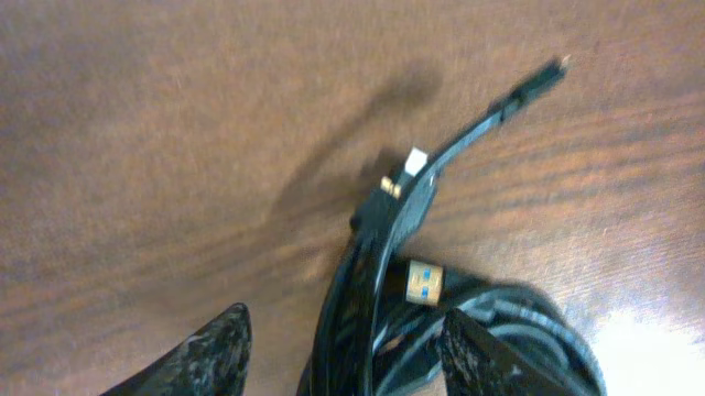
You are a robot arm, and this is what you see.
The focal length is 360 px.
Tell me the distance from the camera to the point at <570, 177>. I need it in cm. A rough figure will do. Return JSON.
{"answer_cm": 17}

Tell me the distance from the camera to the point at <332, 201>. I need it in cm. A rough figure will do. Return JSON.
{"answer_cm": 16}

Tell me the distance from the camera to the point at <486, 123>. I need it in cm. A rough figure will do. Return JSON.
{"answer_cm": 12}

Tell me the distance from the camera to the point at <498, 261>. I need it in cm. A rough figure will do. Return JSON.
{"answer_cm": 15}

